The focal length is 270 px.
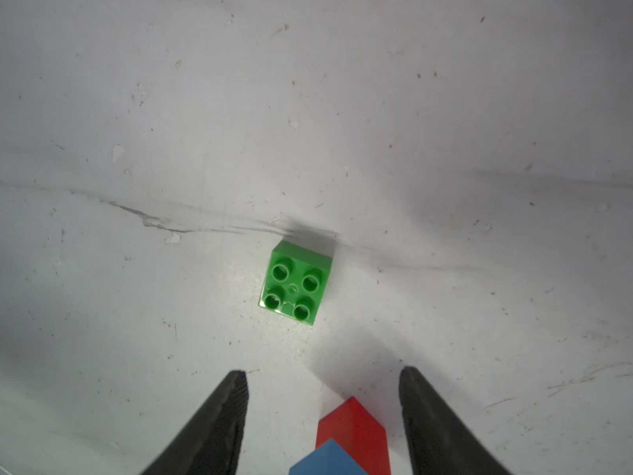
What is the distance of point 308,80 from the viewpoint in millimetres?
133

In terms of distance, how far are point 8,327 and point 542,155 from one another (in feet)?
1.172

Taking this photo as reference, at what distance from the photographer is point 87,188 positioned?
164 mm

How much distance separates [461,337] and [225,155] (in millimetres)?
166

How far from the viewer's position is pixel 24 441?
0.227 m

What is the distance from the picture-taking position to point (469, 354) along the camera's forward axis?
0.157 meters

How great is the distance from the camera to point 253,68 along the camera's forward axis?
0.444 ft

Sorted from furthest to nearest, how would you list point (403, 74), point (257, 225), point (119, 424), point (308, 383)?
point (119, 424) → point (308, 383) → point (257, 225) → point (403, 74)

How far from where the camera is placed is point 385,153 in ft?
0.449

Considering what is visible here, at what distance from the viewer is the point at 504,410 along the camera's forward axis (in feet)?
0.533

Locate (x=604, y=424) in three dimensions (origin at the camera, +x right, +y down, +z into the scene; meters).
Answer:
(0.170, 0.103, 0.156)

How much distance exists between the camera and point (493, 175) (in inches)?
5.21

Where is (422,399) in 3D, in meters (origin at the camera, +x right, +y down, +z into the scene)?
(0.031, 0.043, 0.077)

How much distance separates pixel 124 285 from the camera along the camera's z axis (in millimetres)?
177

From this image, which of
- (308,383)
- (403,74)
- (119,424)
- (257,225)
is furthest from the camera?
(119,424)

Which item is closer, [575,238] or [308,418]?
[575,238]

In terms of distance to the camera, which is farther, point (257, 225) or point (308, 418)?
point (308, 418)

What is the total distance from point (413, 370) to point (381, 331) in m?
0.073

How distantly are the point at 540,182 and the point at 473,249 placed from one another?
4.3 centimetres

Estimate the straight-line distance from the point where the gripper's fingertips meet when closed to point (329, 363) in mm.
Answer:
80

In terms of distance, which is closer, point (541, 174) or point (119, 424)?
point (541, 174)

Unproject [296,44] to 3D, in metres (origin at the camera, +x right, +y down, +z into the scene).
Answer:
(-0.010, -0.089, 0.130)

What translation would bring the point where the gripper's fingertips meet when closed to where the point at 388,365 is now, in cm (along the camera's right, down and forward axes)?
(4.2, 2.4, 7.0)

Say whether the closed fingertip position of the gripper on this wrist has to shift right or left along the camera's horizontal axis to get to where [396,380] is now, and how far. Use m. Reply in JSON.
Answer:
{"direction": "right", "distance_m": 0.048}

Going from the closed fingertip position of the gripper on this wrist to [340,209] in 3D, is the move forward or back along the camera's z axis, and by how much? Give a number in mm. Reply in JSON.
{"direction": "forward", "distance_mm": 51}

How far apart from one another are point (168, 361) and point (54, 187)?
126 millimetres

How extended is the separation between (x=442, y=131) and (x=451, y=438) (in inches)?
4.69
